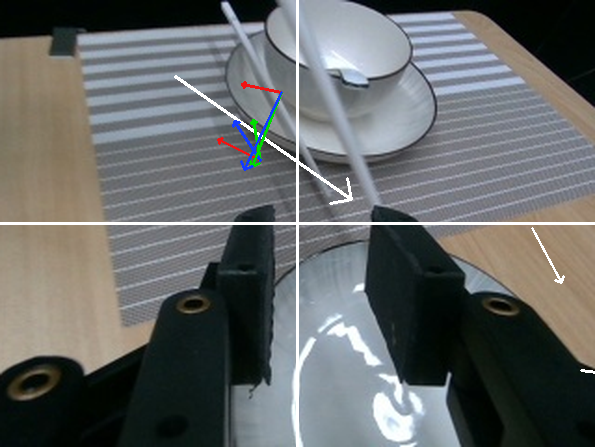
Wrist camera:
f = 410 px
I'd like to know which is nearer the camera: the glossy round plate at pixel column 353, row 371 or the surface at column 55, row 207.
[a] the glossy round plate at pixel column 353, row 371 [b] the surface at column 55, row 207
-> a
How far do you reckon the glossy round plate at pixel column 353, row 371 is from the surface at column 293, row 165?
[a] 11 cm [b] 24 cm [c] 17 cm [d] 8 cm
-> c
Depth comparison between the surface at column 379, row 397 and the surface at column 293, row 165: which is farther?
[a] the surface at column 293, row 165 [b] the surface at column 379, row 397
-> a
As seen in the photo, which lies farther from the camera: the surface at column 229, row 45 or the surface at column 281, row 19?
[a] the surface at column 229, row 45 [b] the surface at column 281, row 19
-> a
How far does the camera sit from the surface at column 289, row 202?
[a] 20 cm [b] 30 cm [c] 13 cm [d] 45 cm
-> b
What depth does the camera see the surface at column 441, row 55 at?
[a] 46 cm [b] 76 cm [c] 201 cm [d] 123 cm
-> a
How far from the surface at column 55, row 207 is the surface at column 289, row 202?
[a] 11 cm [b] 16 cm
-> b
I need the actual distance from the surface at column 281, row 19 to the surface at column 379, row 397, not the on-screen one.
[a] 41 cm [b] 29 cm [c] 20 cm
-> b
